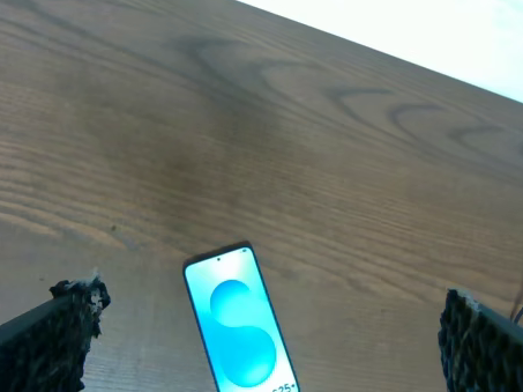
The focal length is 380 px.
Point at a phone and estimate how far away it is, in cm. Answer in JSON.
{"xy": [251, 364], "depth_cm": 36.0}
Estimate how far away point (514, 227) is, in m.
0.532
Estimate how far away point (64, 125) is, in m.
0.390
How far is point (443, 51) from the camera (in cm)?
54.9
